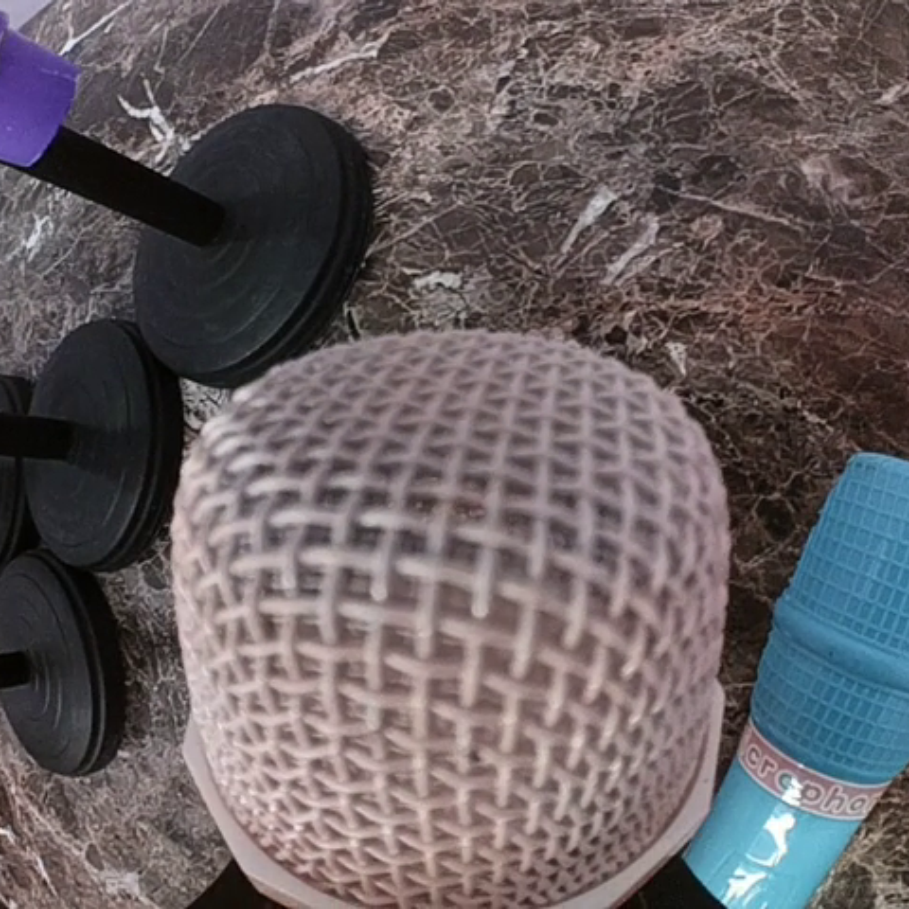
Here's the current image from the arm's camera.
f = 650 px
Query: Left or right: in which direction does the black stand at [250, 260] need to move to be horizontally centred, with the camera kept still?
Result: right
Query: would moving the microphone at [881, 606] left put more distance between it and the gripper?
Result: no
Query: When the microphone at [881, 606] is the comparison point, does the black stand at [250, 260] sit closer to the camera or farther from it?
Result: farther
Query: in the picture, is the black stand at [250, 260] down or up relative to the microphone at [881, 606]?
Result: up
